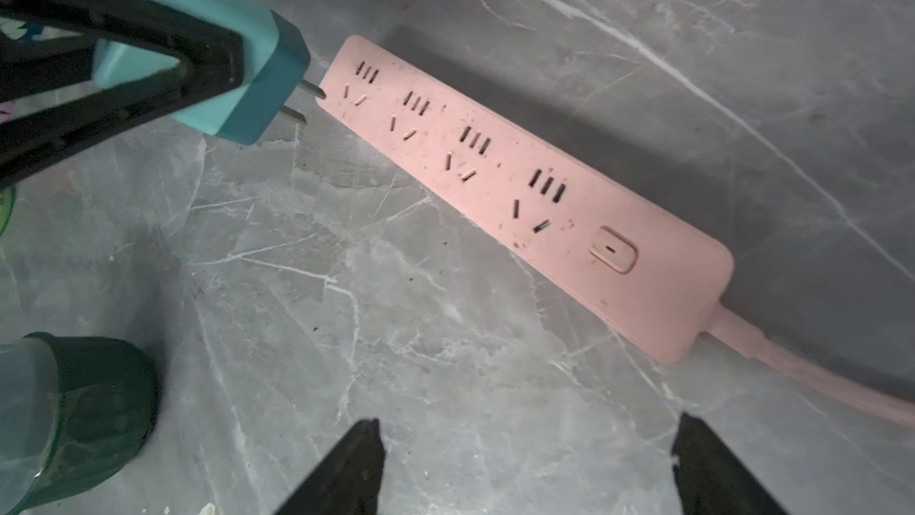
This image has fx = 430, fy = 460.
- sideways move to the teal plug adapter: 8.6 centimeters left.
- L/R of the prongs w.r.t. gripper: Left.
- end effector advance needed to reach the teal plug adapter: 8.2 centimeters.
- claw alignment to the pink power strip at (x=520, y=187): 0.1 centimeters right and 1.1 centimeters up.
- the pink power strip forward separation from the gripper tips along the approach axis: 9.9 centimeters.
